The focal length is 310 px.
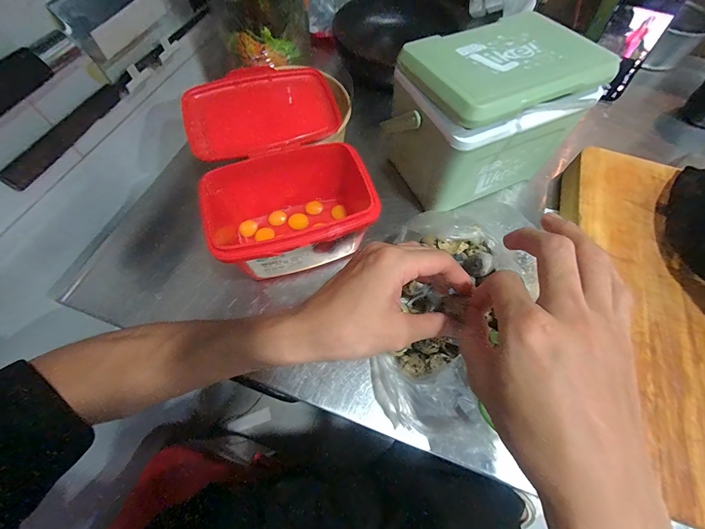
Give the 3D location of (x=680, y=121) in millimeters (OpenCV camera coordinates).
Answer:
(523, -228, 501)

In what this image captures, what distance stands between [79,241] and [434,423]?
44.8 centimetres

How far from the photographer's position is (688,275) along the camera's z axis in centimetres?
32.2

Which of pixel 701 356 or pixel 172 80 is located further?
pixel 172 80

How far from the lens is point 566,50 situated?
0.961 feet

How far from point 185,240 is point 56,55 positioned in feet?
0.815

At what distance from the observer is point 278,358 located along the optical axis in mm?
235

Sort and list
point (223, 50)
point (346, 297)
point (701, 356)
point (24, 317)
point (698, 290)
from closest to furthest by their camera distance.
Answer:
point (346, 297)
point (701, 356)
point (698, 290)
point (24, 317)
point (223, 50)

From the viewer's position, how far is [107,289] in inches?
16.53

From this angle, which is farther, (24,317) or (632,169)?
(632,169)

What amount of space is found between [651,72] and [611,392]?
70.7 cm

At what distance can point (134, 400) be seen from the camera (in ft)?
0.886

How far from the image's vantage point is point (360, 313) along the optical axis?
22.5 centimetres

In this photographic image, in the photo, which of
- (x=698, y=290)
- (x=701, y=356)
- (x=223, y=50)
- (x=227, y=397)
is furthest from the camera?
(x=227, y=397)

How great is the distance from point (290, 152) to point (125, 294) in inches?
12.59

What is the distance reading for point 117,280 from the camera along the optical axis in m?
0.426

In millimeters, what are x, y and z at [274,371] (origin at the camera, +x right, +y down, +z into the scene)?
(-77, 106, 311)

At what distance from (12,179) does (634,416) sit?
0.502m

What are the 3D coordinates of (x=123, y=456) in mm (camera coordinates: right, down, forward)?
(-435, 366, 597)

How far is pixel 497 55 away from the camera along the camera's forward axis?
296 mm

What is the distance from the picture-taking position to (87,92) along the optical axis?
32.0 cm

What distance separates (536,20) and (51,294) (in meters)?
0.619

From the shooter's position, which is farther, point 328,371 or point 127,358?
point 328,371
